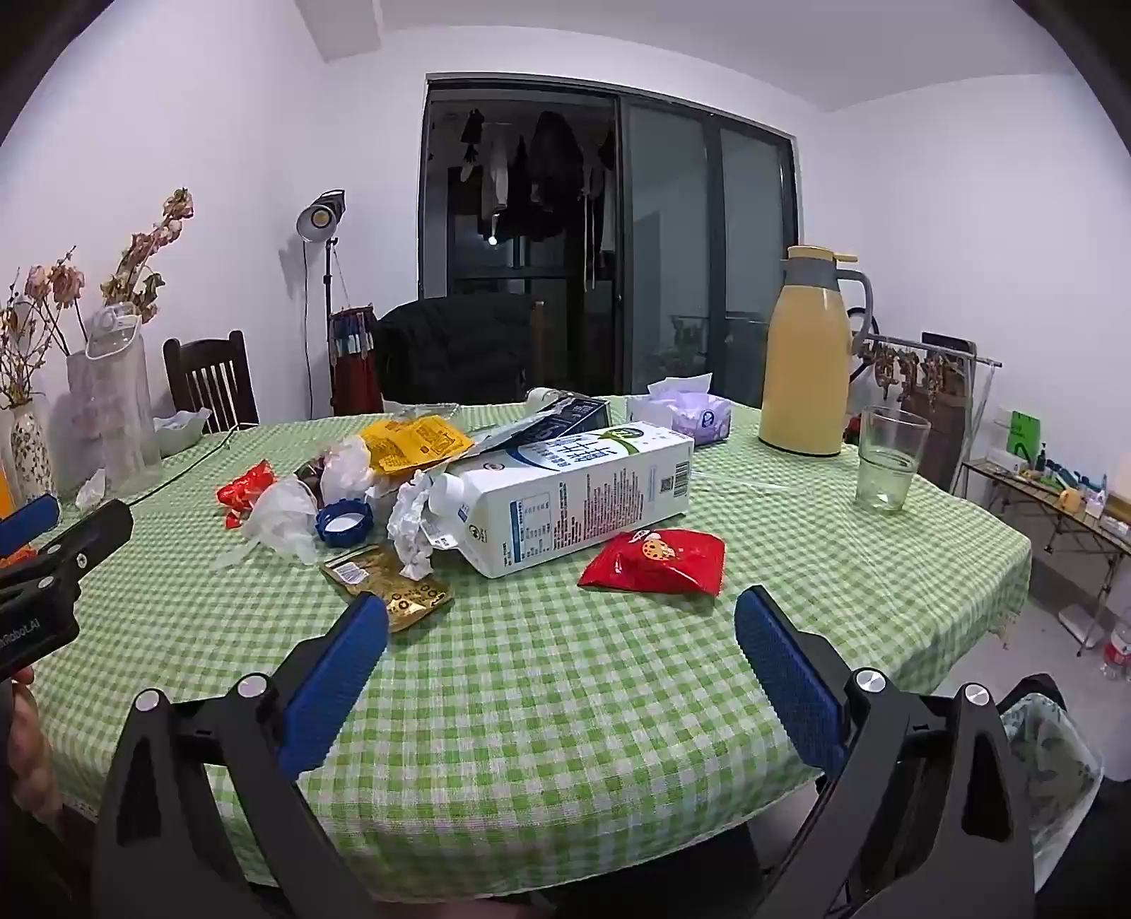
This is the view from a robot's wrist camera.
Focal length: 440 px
the white milk carton broader than 20 cm
(Y/N)

N

Camera-wise, the red snack wrapper at <645, 560> or the green checked cloth, which is closer? Reply in plain English.

Between the red snack wrapper at <645, 560> and the green checked cloth, the one more in the foreground is the green checked cloth.

Kindly provide the distance between the green checked cloth at <548, 732> and the red snack wrapper at <645, 560>. Reply in plain English.

As the crow flies, the green checked cloth at <548, 732> to the red snack wrapper at <645, 560> is 13.8 cm.

From where this photo was taken, how far away is the white milk carton? Reply in plain English.

The depth at the white milk carton is 29.1 cm.

